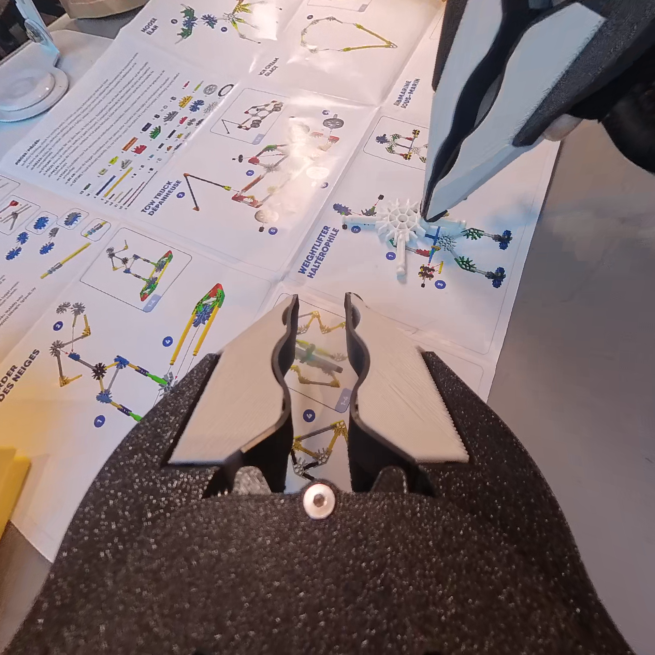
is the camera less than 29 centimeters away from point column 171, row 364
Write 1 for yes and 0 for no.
1
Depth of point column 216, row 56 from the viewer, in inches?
Point column 216, row 56 sits about 11.2 inches away.
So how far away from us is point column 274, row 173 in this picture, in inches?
That's 8.9 inches.
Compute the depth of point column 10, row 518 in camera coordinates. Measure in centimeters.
14.8 centimeters from the camera.
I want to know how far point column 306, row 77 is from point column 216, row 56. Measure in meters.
Roughly 0.104 meters in a straight line.
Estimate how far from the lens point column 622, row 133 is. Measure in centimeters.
Around 20.4 centimeters.
